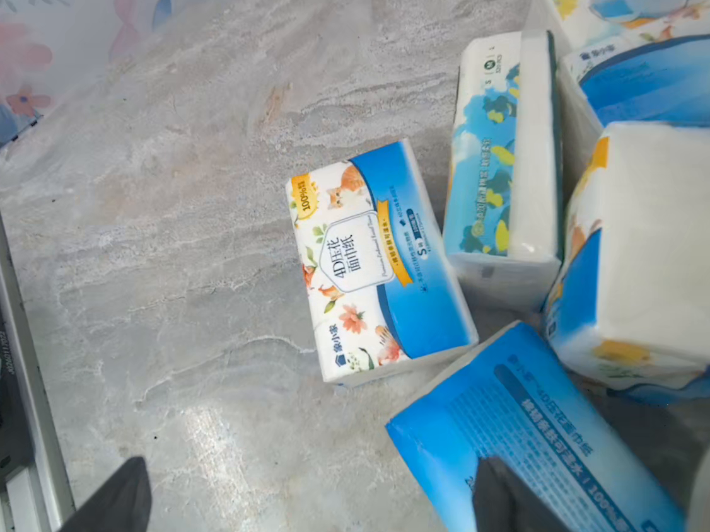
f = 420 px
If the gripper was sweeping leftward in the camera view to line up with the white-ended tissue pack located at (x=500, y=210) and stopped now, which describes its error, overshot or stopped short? overshot
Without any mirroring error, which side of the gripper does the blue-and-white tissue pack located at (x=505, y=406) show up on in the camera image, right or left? right
